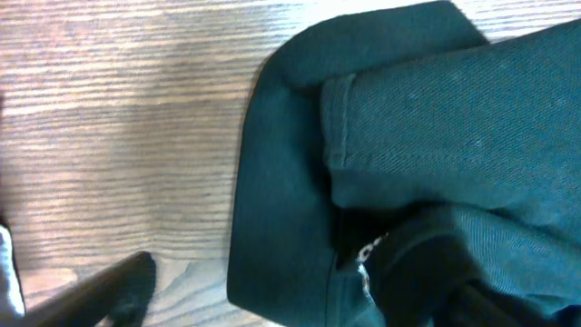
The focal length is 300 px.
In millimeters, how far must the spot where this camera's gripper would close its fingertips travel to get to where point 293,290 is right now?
73

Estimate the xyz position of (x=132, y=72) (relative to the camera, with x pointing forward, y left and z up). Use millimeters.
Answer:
(147, 80, 46)

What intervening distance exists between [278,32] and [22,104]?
5.34 inches

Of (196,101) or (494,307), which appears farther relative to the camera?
(196,101)

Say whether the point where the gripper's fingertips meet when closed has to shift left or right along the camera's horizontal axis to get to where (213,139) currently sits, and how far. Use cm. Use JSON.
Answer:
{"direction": "left", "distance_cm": 4.0}

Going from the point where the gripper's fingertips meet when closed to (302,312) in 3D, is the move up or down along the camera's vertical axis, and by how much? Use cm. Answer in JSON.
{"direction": "down", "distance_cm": 4.8}

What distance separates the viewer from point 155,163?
0.158 metres

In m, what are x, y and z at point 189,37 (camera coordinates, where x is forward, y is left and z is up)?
(0.144, 0.050, 0.062)

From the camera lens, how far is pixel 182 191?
0.162 metres

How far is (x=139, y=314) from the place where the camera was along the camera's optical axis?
0.085m

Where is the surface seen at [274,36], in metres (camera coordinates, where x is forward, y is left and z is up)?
(0.144, 0.008, 0.063)

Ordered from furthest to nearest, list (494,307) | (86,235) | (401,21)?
(86,235) > (401,21) > (494,307)

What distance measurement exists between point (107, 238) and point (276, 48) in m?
0.141

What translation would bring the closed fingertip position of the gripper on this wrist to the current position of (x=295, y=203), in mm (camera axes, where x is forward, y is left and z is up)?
(59, -3, 14)

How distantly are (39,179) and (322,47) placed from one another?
0.545ft

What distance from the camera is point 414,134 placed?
0.389ft

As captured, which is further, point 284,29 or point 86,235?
point 86,235

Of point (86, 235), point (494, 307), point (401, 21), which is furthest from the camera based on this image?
point (86, 235)

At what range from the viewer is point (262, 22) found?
0.143 meters

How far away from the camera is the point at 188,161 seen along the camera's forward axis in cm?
15.8

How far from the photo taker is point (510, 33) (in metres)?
0.146

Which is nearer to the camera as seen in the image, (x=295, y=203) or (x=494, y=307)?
(x=494, y=307)

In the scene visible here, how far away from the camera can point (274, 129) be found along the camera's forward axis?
0.150 meters

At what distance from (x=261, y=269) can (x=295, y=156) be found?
65 mm

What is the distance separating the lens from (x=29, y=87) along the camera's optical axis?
147 mm

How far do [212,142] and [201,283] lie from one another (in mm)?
86

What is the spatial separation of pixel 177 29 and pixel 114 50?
3.3cm
